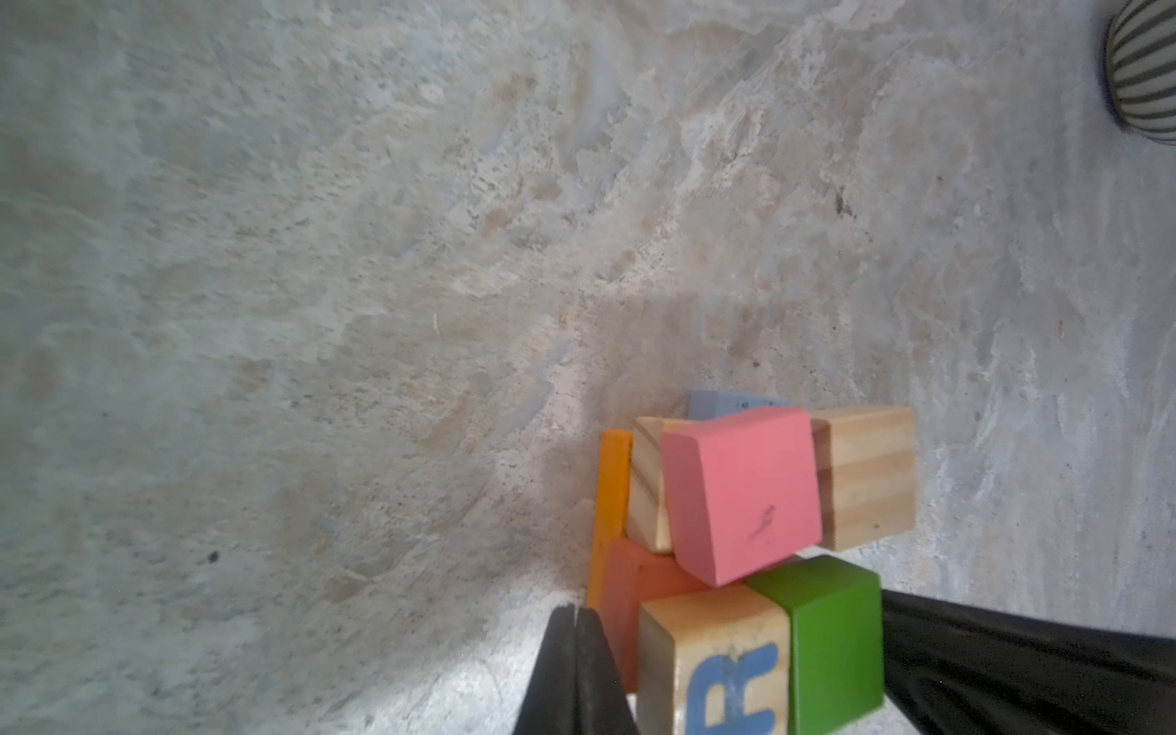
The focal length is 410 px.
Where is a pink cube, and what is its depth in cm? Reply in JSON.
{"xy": [741, 460], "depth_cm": 8.5}
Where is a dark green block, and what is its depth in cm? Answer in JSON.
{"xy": [827, 593], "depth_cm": 9.5}
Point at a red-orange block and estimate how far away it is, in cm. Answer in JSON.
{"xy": [643, 577], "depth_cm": 9.4}
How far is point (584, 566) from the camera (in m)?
0.121
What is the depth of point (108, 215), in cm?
8.2
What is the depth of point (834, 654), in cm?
9.4
